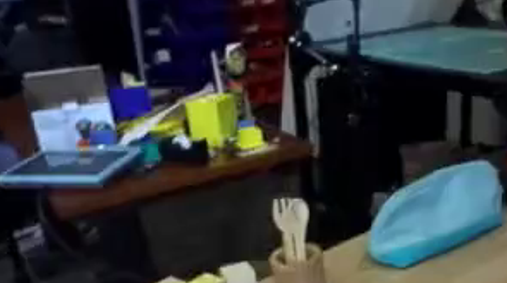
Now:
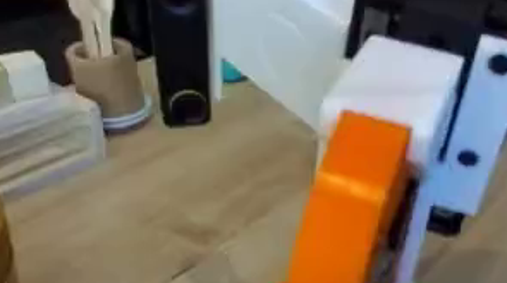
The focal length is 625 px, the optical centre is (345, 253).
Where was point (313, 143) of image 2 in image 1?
out of view
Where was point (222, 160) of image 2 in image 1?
out of view
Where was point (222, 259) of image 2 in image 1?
out of view
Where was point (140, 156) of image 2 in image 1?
out of view
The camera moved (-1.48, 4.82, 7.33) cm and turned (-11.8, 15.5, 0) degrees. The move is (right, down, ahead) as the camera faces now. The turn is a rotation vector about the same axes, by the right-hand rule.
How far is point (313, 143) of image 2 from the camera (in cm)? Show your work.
In image 1: out of view, so can't triangulate
Estimated depth ≈ 60.2 cm
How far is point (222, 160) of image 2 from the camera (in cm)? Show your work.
In image 1: out of view, so can't triangulate
Estimated depth ≈ 56.5 cm
